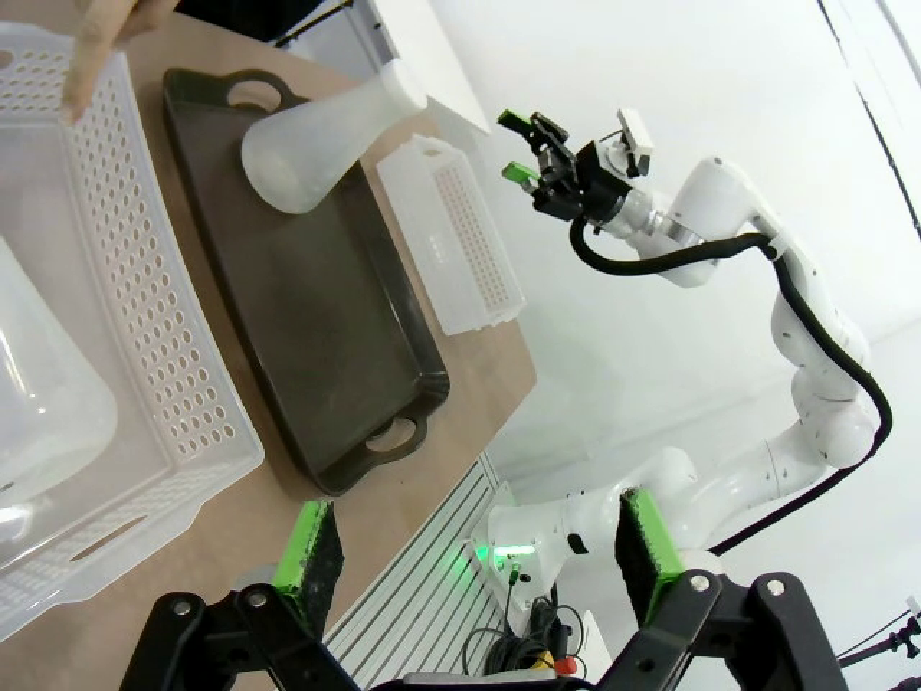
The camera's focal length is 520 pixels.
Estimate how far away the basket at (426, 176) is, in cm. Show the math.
True size ≈ 27.9 cm
Opposite edges: (411, 138), (488, 324)
Size in pixels = √((488 − 411)² + (324 − 138)²) = 201 px
Depth = focal length × true size / size in pixels = 520 × 27.9 / 201 = 72.2 cm
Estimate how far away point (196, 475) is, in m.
0.271
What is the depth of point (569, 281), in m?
1.700
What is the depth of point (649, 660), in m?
0.071
